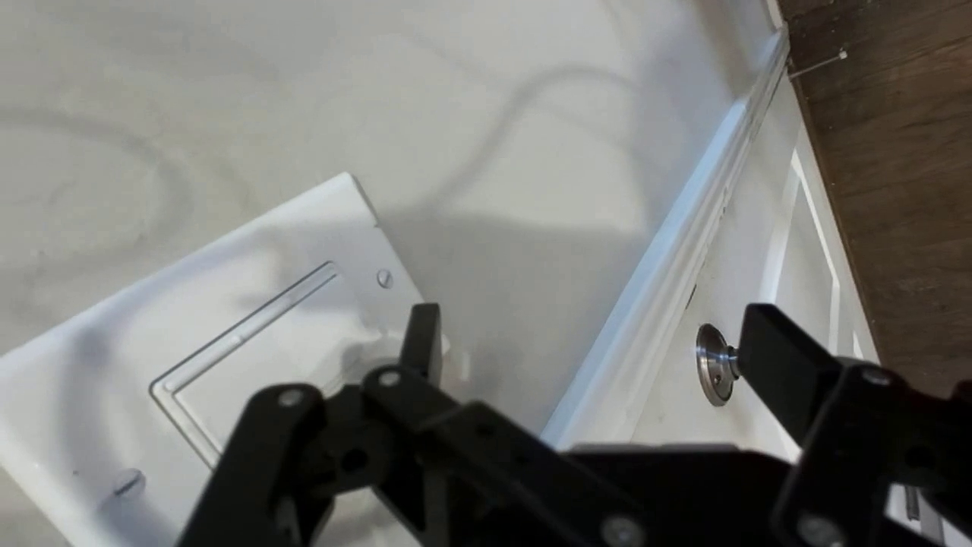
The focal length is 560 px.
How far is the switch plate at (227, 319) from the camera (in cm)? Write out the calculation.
True size ≈ 12.3 cm
Edges: (22, 486), (409, 275)
Apparent size = √((409 − 22)² + (486 − 275)²) = 441 px
Depth = focal length × true size / apparent size = 560 × 12.3 / 441 = 15.6 cm
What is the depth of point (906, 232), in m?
1.252
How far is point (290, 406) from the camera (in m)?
0.103
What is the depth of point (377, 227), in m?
0.206
